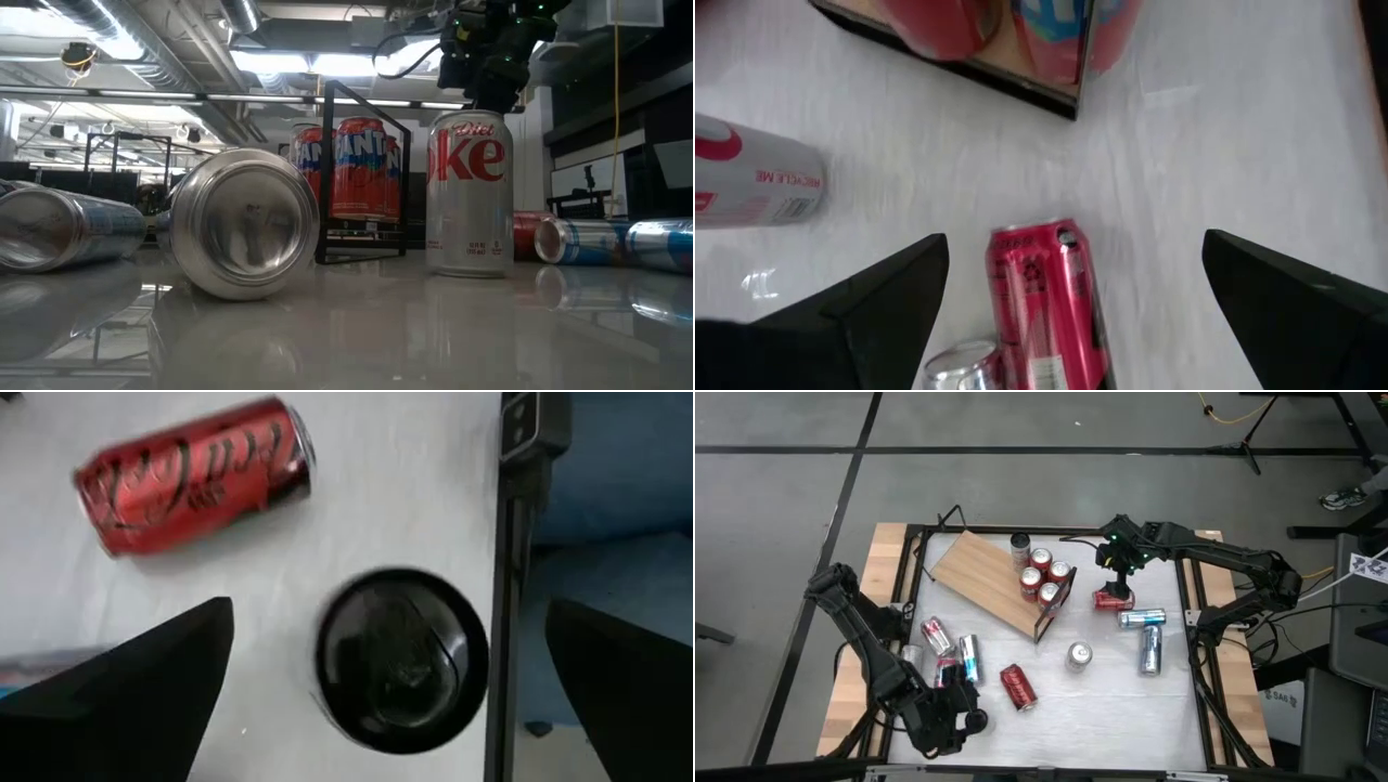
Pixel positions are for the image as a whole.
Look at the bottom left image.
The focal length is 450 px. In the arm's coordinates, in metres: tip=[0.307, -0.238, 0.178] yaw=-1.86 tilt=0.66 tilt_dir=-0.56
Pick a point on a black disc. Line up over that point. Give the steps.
Black disc: pixel (404, 658)
Going straight down, the gripper lands at: (356, 627)
Gap right in the picture ≈ 0.014 m
Gap up in the picture ≈ -0.009 m
Picture right, in the arm's axes = (cos(yaw), sin(yaw)) = (cos(-1.86), sin(-1.86)) = (-0.285, -0.958)
Picture up, in the arm's axes = (-sin(yaw), cos(yaw)) = (0.958, -0.285)
Move = gap right × picture right + gap up × picture up = 0.014 × (-0.285, -0.958) + (-0.009) × (0.958, -0.285) = (-0.013, -0.011) m
New position = tip + move = (0.307, -0.238) + (-0.013, -0.011) = (0.294, -0.249) m
Length of the move = √((-0.013)² + (-0.011)²) = 0.017 m
Lined up before moving (within 0.02 m)? 0.017 < 0.02, so yes
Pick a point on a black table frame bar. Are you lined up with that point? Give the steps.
Black table frame bar: pixel (506, 560)
Going straight down, the gripper lands at: (356, 627)
Gap right in the picture ≈ 0.141 m
Gap up in the picture ≈ 0.060 m
Picture right, in the arm's axes = (cos(yaw), sin(yaw)) = (cos(-1.86), sin(-1.86)) = (-0.285, -0.958)
Picture up, in the arm's axes = (-sin(yaw), cos(yaw)) = (0.958, -0.285)
Move = gap right × picture right + gap up × picture up = 0.141 × (-0.285, -0.958) + 0.060 × (0.958, -0.285) = (0.017, -0.152) m
New position = tip + move = (0.307, -0.238) + (0.017, -0.152) = (0.324, -0.390) m
Length of the move = √(0.017² + (-0.152)²) = 0.153 m
Lined up (within 0.02 m)? 0.153 ≥ 0.02, so no
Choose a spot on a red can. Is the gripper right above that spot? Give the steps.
Red can: pixel (196, 477)
Going straight down, the gripper lands at: (356, 627)
Gap right in the picture ≈ -0.064 m
Gap up in the picture ≈ 0.080 m
Picture right, in the arm's axes = (cos(yaw), sin(yaw)) = (cos(-1.86), sin(-1.86)) = (-0.285, -0.958)
Picture up, in the arm's axes = (-sin(yaw), cos(yaw)) = (0.958, -0.285)
Move = gap right × picture right + gap up × picture up = -0.064 × (-0.285, -0.958) + 0.080 × (0.958, -0.285) = (0.095, 0.039) m
New position = tip + move = (0.307, -0.238) + (0.095, 0.039) = (0.402, -0.199) m
Length of the move = √(0.095² + 0.039²) = 0.103 m
Lined up (within 0.02 m)? 0.103 ≥ 0.02, so no
